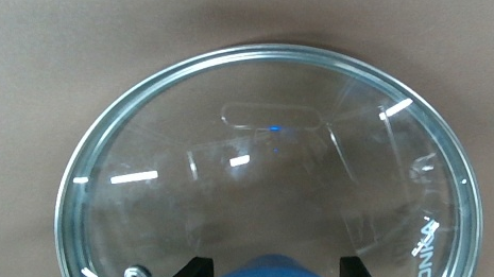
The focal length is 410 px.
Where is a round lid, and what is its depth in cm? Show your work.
Position in the image: (248, 152)
Edge pixels: (62, 179), (475, 185)
Apparent size = √((475 - 62)² + (185 - 179)²) = 413 px
Actual size ≈ 16.7 cm
Distance = focal length × actual size / apparent size = 410 × 16.7 / 413 = 16.6 cm
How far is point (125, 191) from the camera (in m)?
0.164
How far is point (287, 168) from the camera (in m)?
0.165
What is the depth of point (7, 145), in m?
0.160
